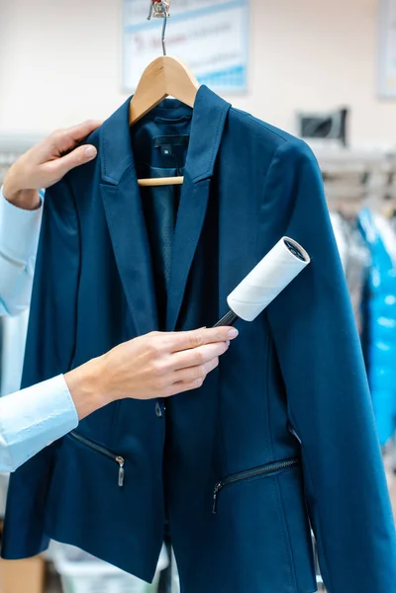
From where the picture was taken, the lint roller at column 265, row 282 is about 92.4 cm away.
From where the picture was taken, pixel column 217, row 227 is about 105.8 cm away.
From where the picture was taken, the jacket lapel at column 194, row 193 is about 102.2 cm away.
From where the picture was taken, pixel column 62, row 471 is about 114.3 cm away.
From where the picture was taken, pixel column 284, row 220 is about 98.2 cm away.
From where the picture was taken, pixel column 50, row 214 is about 112.1 cm away.
